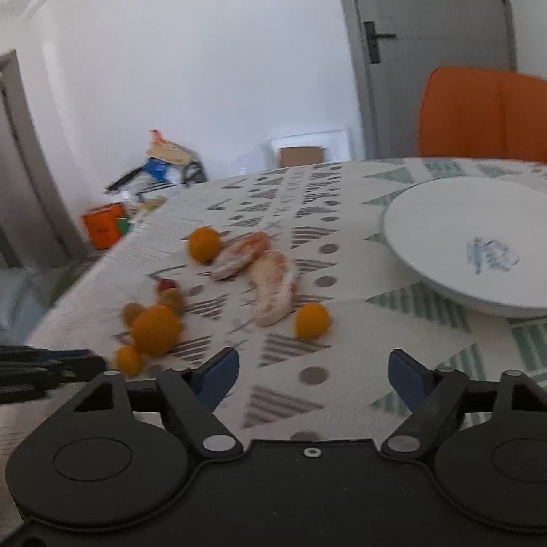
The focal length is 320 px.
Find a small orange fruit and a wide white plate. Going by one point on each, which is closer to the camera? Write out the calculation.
Small orange fruit: pixel (314, 319), depth ~ 21.5 cm
Wide white plate: pixel (500, 248), depth ~ 25.5 cm
Compare the depths: 21.5 < 25.5
Closer: small orange fruit
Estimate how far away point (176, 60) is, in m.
1.400
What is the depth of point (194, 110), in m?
1.604
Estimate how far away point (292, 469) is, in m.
0.050
